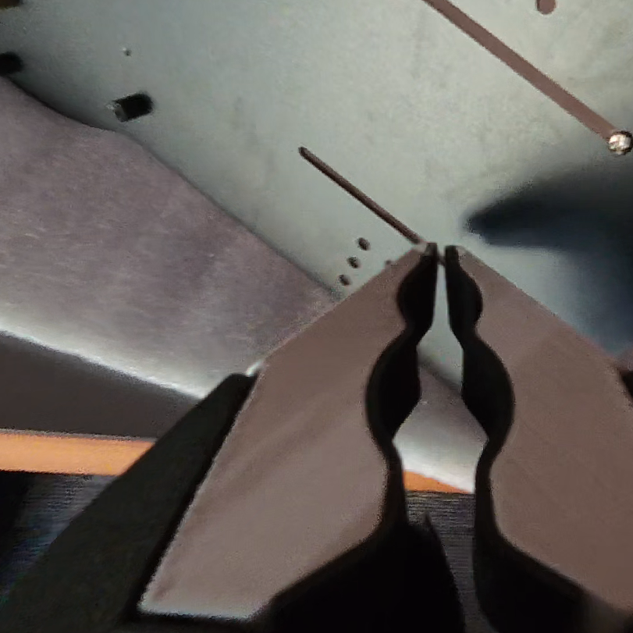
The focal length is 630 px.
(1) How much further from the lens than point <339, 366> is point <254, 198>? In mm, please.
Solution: 99 millimeters
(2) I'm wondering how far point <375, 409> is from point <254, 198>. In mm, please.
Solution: 119 millimeters
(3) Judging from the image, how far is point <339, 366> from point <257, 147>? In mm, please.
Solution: 103 millimeters
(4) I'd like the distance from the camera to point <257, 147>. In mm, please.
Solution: 183 millimeters
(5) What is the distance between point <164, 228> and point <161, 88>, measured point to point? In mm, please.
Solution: 42 millimeters
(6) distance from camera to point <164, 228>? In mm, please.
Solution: 212 millimeters
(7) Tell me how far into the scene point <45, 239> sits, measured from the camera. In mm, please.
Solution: 206 millimeters
